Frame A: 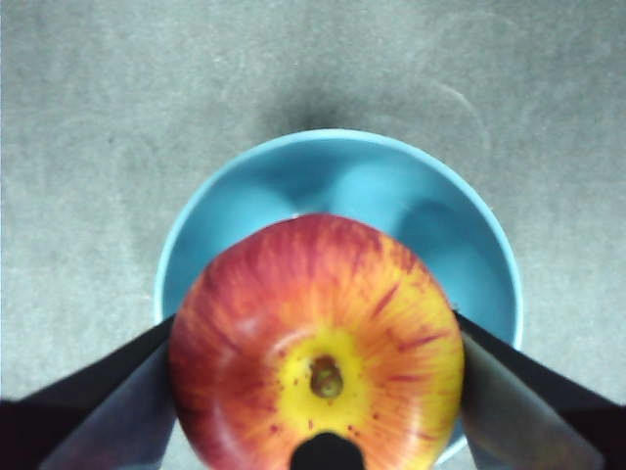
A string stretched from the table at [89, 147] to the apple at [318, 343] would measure 6.7 in.
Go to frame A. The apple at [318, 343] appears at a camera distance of 3.5 in.
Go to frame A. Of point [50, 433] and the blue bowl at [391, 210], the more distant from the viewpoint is the blue bowl at [391, 210].
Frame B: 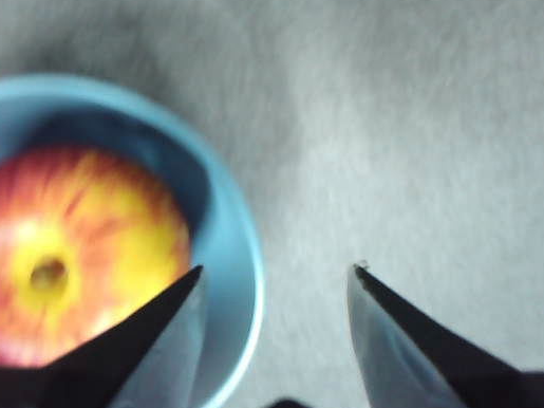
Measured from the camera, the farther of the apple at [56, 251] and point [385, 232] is point [385, 232].
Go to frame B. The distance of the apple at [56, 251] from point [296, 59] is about 4.3 in.
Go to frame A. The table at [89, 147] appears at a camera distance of 8.1 in.
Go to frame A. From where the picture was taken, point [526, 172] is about 7.5 in away.
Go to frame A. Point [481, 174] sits 7.6 in from the camera.
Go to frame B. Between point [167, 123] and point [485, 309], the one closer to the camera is point [167, 123].
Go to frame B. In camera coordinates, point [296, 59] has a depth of 7.3 in.
